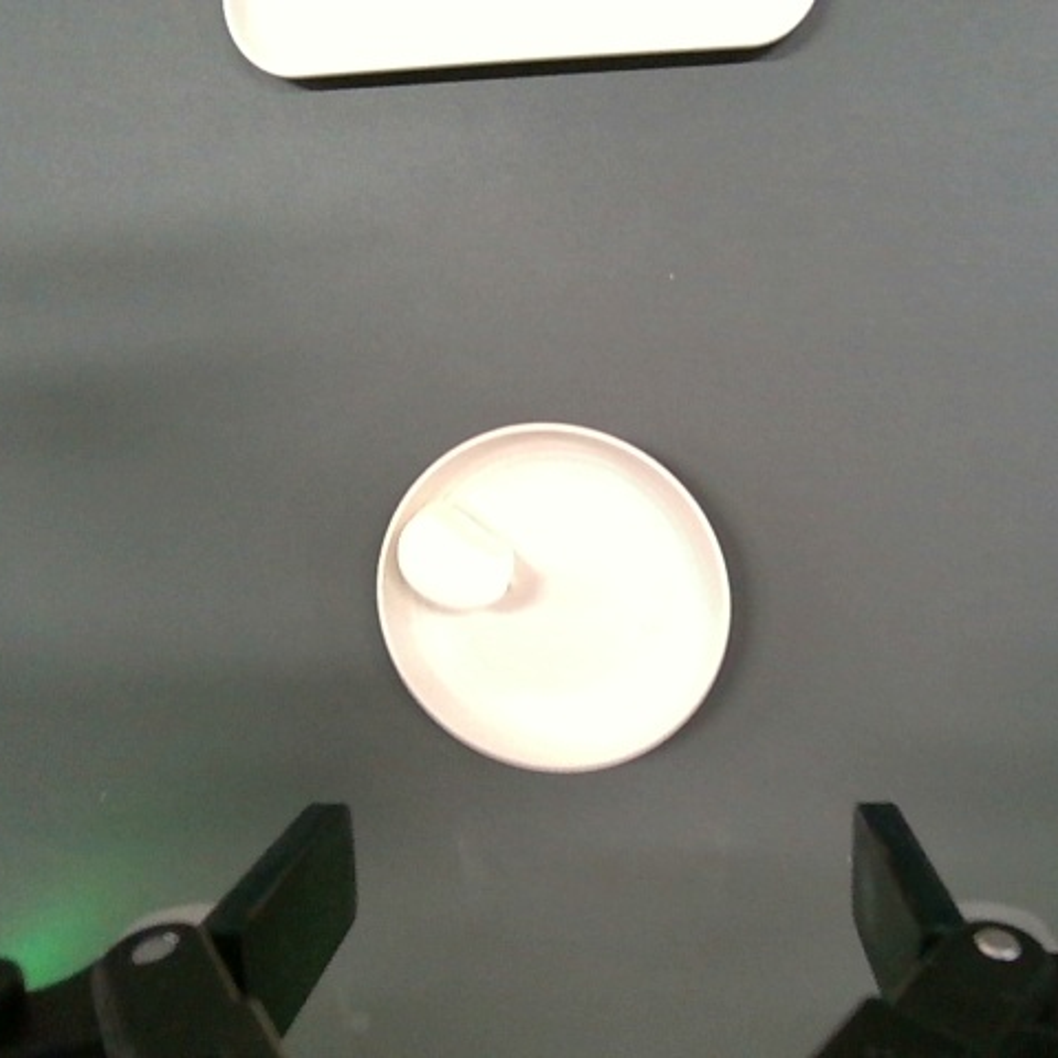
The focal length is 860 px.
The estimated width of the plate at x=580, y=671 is 19.6cm.
